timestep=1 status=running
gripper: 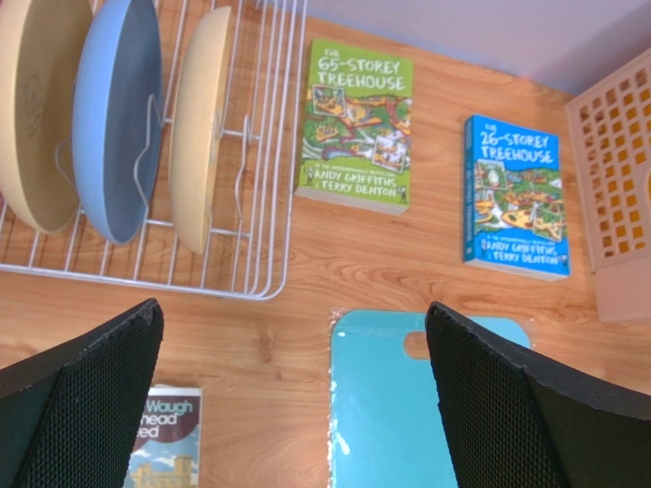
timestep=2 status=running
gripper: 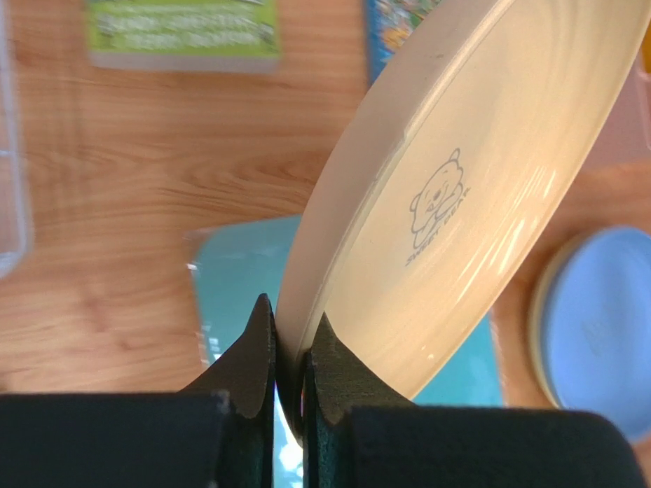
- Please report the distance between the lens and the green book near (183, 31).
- around 309 mm
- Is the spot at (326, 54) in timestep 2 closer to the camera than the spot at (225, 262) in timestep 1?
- yes
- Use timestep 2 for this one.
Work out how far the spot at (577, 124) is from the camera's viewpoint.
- around 208 mm
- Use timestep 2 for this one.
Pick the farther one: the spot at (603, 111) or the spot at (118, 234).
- the spot at (118, 234)
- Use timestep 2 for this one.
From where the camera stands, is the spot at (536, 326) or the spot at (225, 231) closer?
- the spot at (225, 231)
